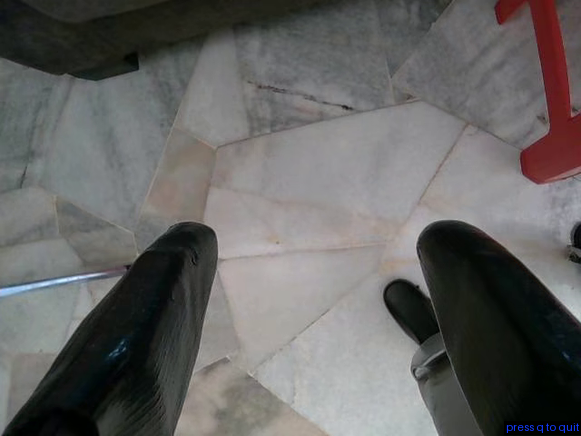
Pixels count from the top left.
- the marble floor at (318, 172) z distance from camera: 692 millimeters.
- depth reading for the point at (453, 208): 643 millimeters.
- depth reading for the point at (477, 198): 636 millimeters.
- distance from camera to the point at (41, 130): 845 millimeters.
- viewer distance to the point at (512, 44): 633 millimeters.
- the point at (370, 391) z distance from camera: 657 millimeters.
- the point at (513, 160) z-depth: 628 millimeters.
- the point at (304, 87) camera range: 703 millimeters.
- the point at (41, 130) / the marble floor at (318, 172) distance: 659 millimeters.
